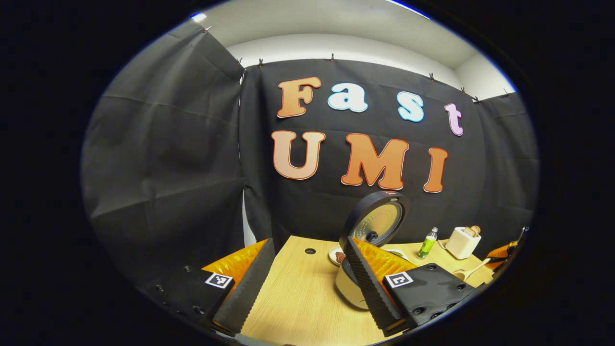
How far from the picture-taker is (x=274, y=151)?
0.940 meters

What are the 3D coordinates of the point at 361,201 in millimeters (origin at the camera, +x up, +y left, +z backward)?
(-81, -149, -398)

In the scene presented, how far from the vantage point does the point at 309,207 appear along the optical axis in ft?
3.065

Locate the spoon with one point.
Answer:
(466, 274)

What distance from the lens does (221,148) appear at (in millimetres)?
797

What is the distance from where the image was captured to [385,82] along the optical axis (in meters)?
0.746

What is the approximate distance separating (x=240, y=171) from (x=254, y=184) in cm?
14.4

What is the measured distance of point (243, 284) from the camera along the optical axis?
0.211 feet

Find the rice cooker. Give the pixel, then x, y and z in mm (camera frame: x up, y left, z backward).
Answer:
[350,287], at (-373, -125, -321)

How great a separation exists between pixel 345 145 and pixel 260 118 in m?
0.621

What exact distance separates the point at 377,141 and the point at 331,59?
783 millimetres

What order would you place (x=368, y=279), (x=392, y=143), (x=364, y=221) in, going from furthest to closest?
(x=392, y=143) → (x=364, y=221) → (x=368, y=279)

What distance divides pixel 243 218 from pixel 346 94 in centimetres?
119.6

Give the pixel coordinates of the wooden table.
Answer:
(293, 300)

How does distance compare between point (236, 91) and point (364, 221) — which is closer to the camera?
point (364, 221)

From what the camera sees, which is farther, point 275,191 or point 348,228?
point 275,191

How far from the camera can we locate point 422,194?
0.754 m

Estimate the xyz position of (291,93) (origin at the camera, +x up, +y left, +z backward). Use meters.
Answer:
(0.609, 0.101, -0.874)

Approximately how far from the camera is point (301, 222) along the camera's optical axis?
970 mm

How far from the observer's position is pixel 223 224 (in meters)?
0.787
